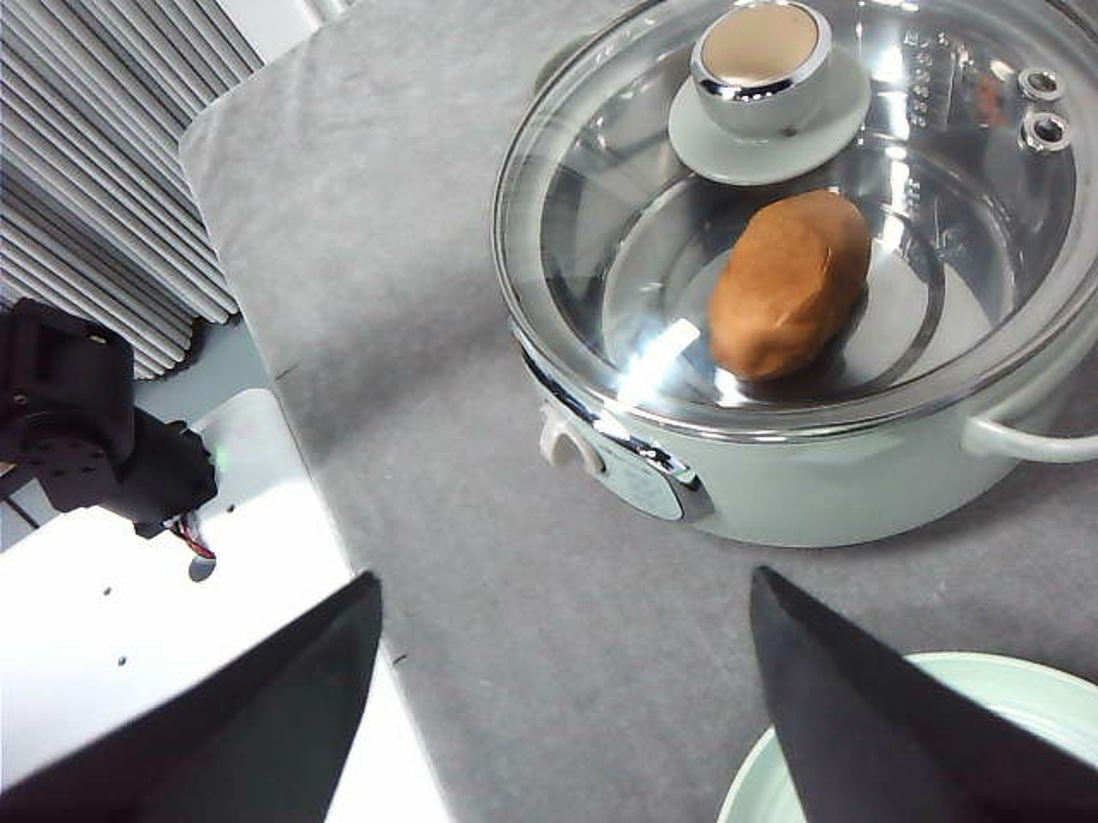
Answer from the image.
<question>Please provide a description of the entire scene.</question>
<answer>A table with a grey covering holds a pale green pot with a transparent lid, and part of a pale green dish is visible at the lower right. Two dark gripper fingers extend into the view from the bottom. On the left are a black mechanical device, a white surface and a grey ribbed or pleated material.</answer>
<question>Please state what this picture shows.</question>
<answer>The picture shows a pale green cooking pot with a transparent lid on a grey surface, with an orange-brown, potato-shaped item visible through the lid and dark gripper fingers in the foreground.</answer>
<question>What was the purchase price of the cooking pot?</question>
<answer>The photo cannot show that.</answer>
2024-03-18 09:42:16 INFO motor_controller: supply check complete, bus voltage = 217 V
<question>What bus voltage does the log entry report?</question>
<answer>The log entry reports a bus voltage of 217 V.</answer>
<question>camera to the potato near x=790, y=285 distance pls</question>
<answer>Approx. 12.6 inches</answer>
<question>Would you mind estimating how wide the potato near x=790, y=285 is?</question>
<answer>Approx. 2.4 inches</answer>
<question>What would the potato near x=790, y=285 measure tip to tip?</question>
<answer>Approx. 3.5 inches</answer>
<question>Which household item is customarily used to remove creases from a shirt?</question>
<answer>A clothes iron.</answer>
